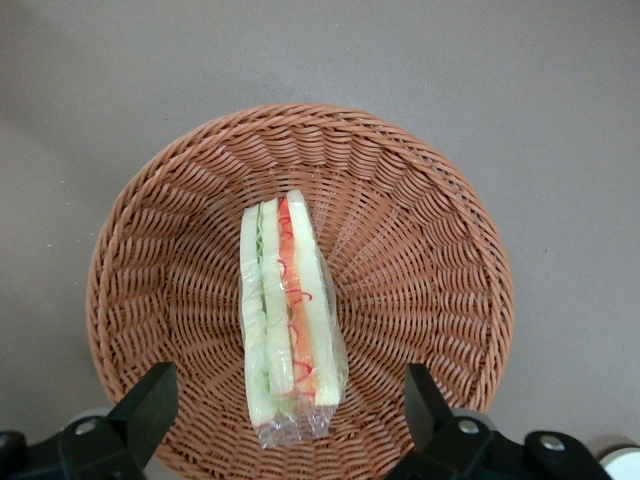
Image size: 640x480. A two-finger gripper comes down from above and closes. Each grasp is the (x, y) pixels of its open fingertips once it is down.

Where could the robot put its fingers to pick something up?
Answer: [[225, 336], [348, 307]]

